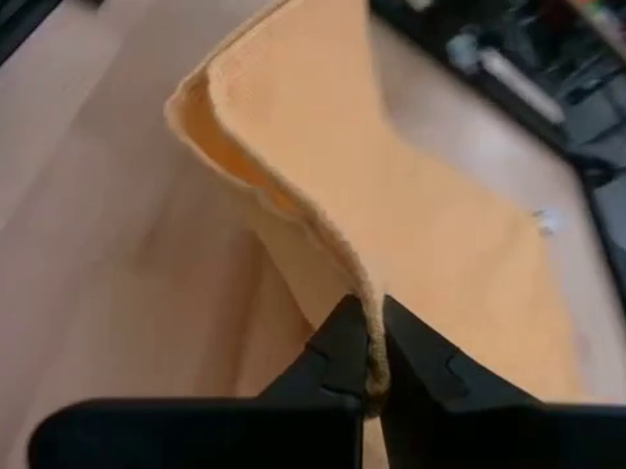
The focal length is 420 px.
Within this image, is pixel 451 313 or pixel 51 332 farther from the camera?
pixel 451 313

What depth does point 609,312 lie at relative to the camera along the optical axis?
55.3 centimetres

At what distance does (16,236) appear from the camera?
0.22 m

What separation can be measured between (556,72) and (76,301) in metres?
4.16

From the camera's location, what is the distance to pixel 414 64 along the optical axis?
1.843ft

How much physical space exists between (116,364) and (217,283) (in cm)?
7.2

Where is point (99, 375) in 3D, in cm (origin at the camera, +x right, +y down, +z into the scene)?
(-10.4, 6.9, 20.9)

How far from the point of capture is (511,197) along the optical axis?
54.3 cm

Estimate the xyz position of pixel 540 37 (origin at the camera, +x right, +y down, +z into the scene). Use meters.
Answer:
(1.982, -1.721, 3.584)

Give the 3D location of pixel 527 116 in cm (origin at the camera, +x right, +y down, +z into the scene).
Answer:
(34.8, -19.2, 67.1)

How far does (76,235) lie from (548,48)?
4290 millimetres

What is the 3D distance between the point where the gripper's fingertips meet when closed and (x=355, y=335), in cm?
3.1

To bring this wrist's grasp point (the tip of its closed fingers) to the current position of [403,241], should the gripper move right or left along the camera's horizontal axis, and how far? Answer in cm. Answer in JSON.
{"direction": "right", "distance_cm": 6.6}

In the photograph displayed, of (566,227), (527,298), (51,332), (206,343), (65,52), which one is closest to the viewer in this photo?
(51,332)

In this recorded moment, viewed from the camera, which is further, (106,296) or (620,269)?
(620,269)

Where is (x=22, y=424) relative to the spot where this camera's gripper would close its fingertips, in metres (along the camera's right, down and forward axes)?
(-0.141, 0.063, 0.077)

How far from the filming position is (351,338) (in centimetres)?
7.8

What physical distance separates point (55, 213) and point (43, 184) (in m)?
0.02

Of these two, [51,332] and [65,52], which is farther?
[65,52]

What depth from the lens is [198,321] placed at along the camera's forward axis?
0.25m

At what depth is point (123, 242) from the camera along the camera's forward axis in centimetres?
24.5

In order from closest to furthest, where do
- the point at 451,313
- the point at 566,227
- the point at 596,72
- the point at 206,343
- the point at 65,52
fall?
1. the point at 206,343
2. the point at 65,52
3. the point at 451,313
4. the point at 566,227
5. the point at 596,72

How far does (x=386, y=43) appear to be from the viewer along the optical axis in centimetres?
54.5

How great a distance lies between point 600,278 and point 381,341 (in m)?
0.64

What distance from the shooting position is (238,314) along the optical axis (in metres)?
0.26

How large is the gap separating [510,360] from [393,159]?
0.730 ft

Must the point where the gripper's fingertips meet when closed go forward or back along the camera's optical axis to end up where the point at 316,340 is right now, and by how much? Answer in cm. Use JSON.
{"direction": "back", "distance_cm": 3.2}
